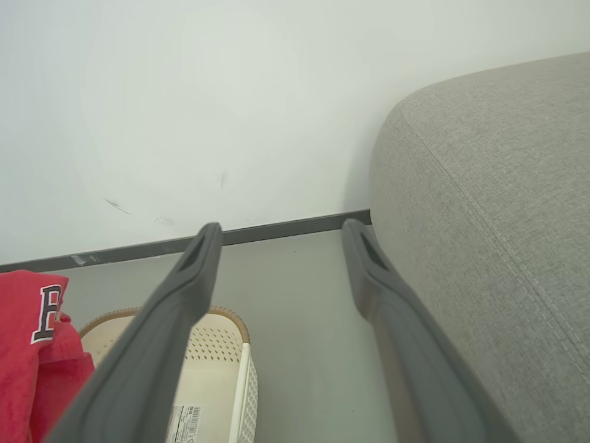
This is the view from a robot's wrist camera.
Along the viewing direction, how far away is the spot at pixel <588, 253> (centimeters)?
Roughly 19.6 cm.
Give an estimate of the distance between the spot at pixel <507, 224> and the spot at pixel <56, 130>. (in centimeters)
Roughly 66.9 cm.
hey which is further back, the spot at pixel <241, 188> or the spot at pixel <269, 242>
The spot at pixel <269, 242>.
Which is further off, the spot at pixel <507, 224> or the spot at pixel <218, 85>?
The spot at pixel <218, 85>.
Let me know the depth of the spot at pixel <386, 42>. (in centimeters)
Roughly 44.4 cm.
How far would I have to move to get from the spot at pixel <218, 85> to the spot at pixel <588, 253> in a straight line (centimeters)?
Roughly 47.1 cm.
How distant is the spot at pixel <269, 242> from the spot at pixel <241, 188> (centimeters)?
Roughly 16.0 cm.
